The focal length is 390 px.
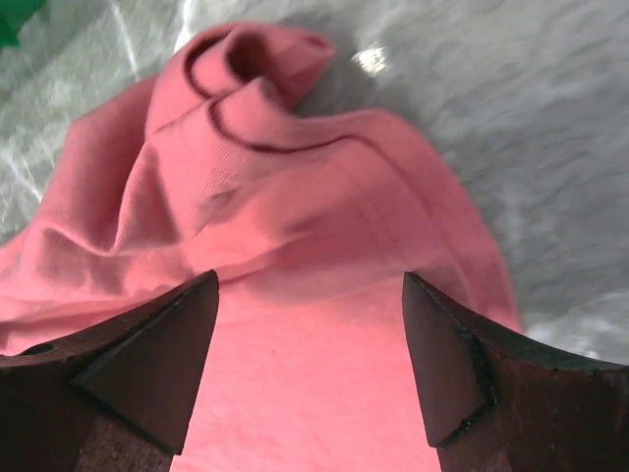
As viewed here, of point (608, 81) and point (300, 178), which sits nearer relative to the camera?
point (608, 81)

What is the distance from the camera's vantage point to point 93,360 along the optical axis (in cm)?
7.0

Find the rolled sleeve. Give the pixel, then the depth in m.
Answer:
[265, 108], 0.107 m

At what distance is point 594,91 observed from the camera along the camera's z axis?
0.104m

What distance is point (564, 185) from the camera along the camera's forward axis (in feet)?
0.382

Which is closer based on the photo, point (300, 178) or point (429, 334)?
point (429, 334)

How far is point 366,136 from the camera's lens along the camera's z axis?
125 millimetres

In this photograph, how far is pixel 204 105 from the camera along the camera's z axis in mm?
112

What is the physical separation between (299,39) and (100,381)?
10.0 cm

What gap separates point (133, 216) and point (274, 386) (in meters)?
0.123

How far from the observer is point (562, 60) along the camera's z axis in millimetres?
104

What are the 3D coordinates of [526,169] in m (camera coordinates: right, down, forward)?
(0.063, -0.020, 0.119)

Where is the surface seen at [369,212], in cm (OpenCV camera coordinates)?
(1.7, -0.8, 13.7)

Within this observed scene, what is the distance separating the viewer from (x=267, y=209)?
148mm

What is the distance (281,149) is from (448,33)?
0.195ft

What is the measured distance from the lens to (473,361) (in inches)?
3.02

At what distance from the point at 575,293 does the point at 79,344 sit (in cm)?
14.5

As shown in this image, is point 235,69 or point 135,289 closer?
point 235,69
